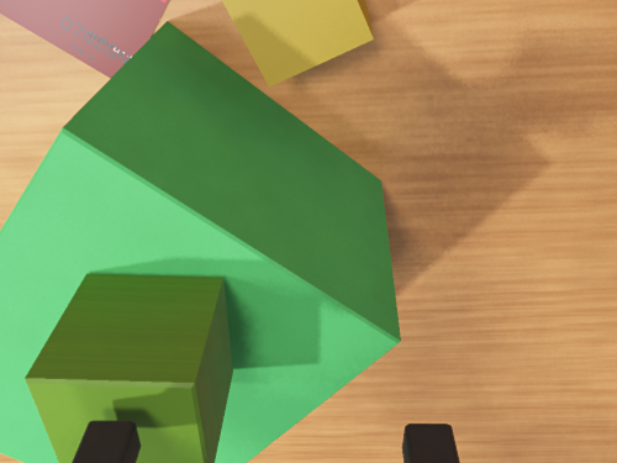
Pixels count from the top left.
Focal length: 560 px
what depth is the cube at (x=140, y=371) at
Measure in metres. about 0.128 m
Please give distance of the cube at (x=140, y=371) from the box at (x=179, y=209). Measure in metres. about 0.040 m
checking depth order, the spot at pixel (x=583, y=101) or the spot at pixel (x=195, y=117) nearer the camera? the spot at pixel (x=195, y=117)
